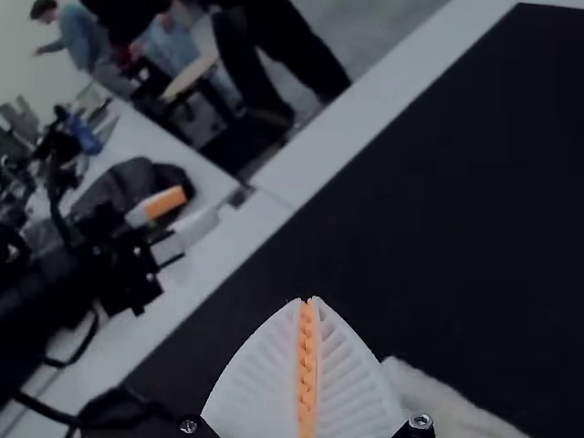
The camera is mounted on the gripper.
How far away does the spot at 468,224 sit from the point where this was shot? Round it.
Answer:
About 48 cm from the camera.
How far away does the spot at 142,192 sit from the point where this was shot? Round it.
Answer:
About 91 cm from the camera.
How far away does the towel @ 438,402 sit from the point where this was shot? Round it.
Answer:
About 34 cm from the camera.
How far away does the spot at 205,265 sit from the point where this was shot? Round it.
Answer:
About 73 cm from the camera.
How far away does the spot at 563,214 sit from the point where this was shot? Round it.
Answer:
About 41 cm from the camera.
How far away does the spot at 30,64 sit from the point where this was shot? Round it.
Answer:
About 257 cm from the camera.
